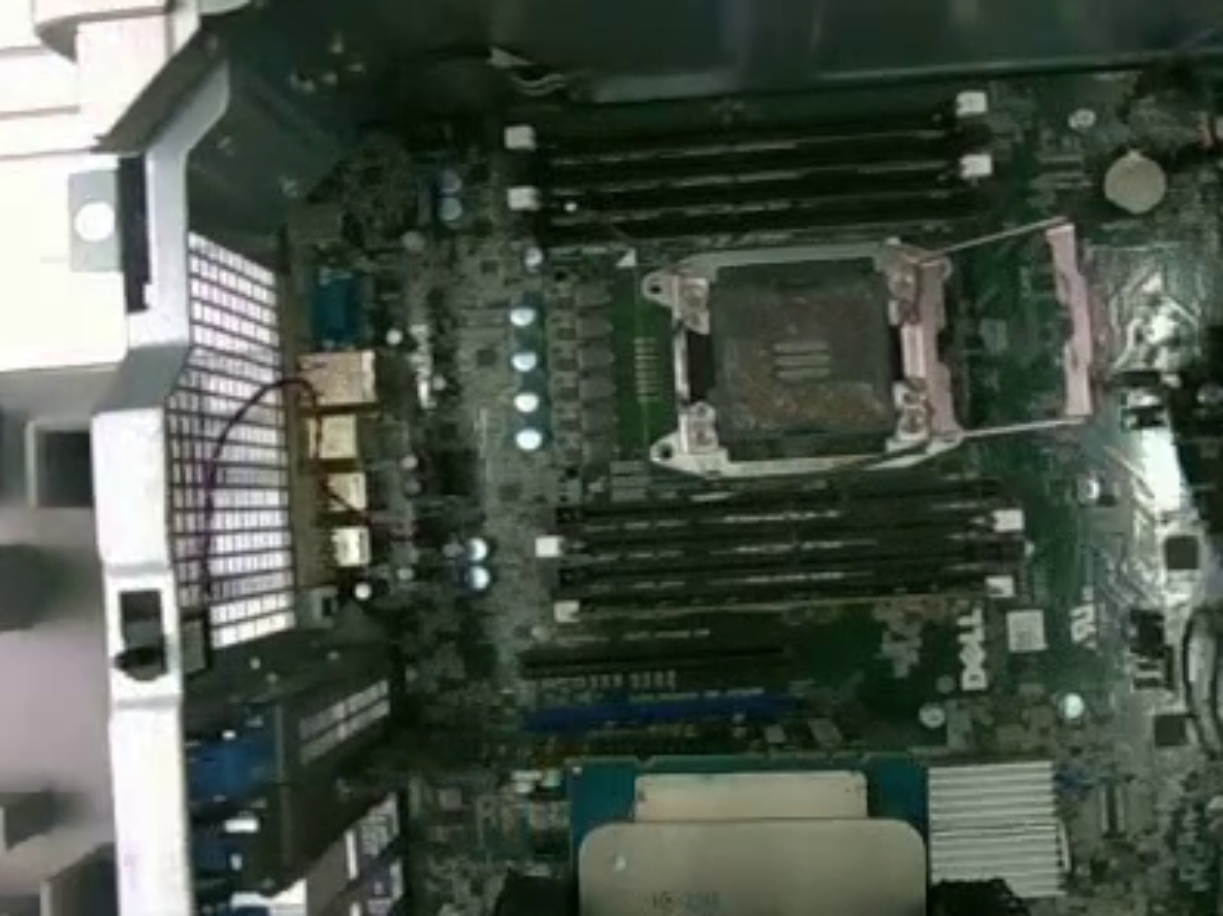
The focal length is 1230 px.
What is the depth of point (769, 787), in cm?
14.9
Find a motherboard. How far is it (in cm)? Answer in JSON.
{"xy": [729, 444], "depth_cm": 41.2}
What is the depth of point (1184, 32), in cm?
38.3
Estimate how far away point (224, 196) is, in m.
0.330
